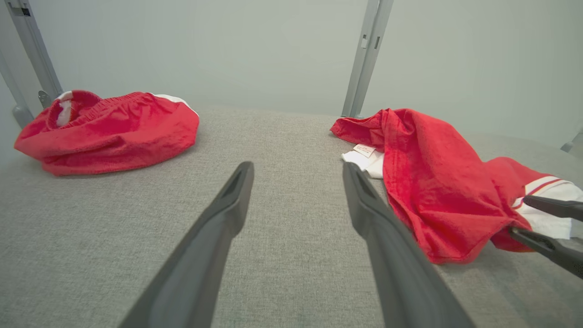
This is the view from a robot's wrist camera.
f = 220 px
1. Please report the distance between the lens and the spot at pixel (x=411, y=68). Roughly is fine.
73 cm
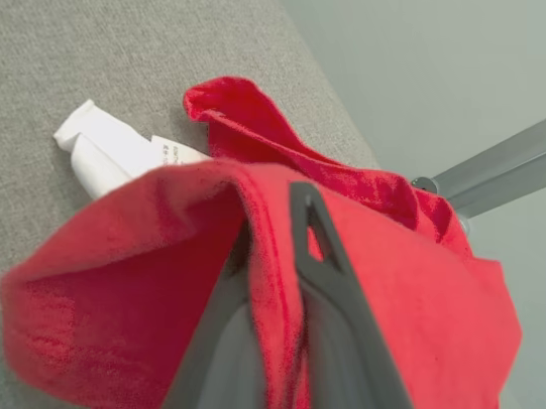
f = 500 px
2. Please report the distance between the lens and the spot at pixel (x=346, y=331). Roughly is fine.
7 cm
